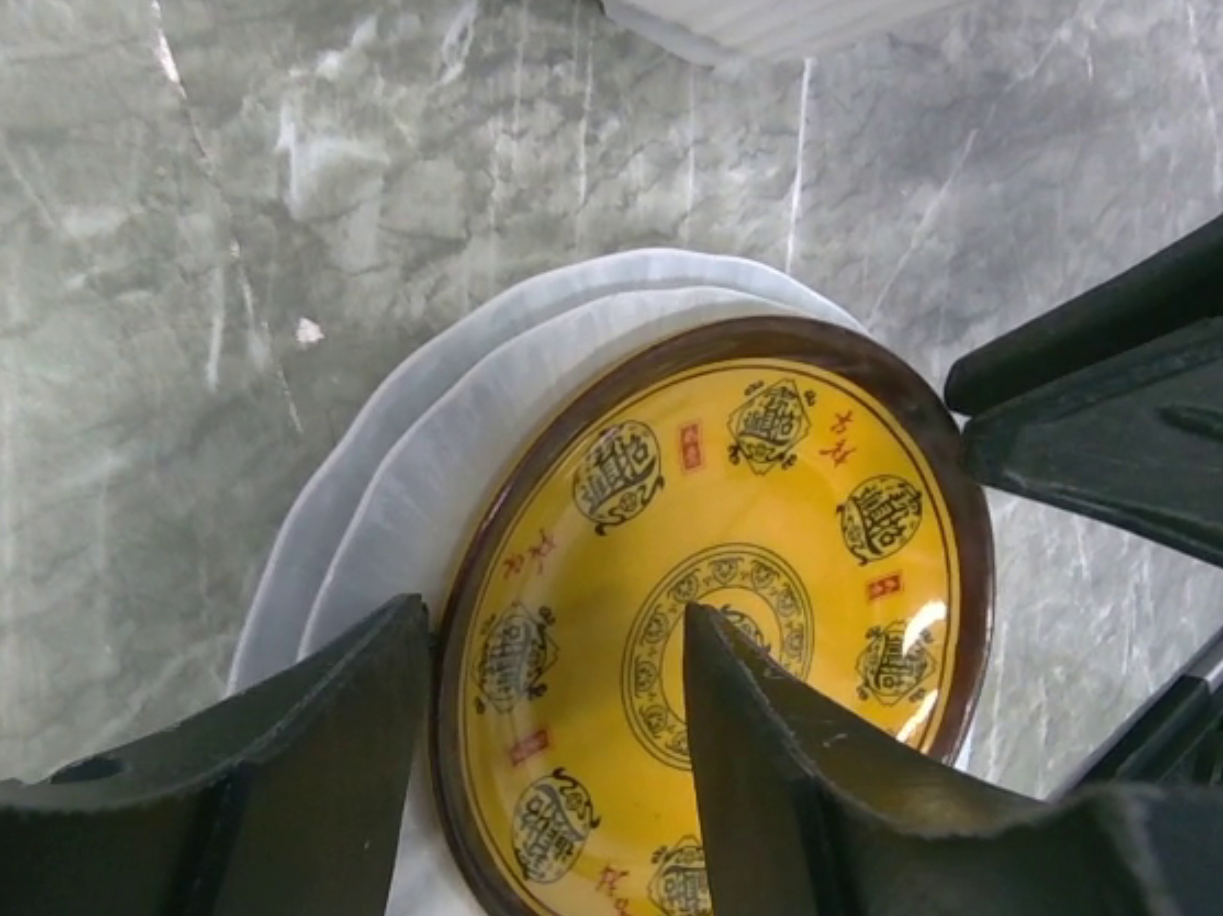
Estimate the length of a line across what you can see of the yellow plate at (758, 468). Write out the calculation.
True size ~ 14.8 cm
Edge pixels: (459, 860), (944, 411)
Size in pixels = sqrt((944 - 459)**2 + (860 - 411)**2) = 661 px
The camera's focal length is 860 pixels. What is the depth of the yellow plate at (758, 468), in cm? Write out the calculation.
Distance = focal length * true size / size in pixels = 860 * 14.8 / 661 = 19.3 cm
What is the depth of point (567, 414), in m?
0.160
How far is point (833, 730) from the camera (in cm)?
8.9
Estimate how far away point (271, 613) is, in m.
0.140
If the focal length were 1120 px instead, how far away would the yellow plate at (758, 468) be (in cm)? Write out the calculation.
Distance = focal length * true size / size in pixels = 1120 * 14.8 / 661 = 25.1 cm
